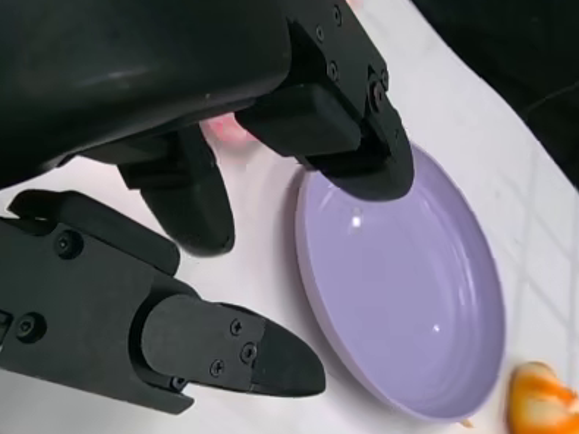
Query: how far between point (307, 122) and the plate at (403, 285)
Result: About 11.4 in
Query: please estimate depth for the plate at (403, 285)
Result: About 15.6 in
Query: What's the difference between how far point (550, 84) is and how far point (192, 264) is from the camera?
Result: About 23.9 in
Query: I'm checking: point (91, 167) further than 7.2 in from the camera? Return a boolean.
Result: True
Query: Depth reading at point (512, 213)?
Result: About 21.9 in
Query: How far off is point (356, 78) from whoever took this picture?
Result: About 5.2 in
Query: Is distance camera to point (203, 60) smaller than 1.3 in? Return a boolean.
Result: False
